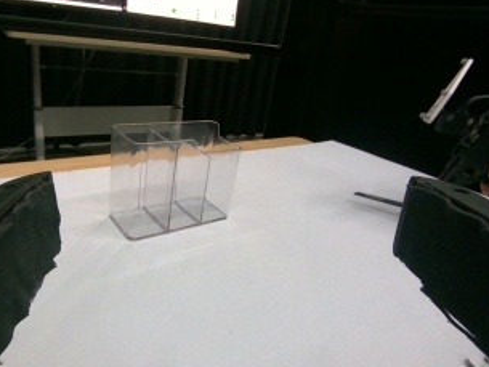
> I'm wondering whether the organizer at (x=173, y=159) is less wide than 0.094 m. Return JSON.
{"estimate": false}
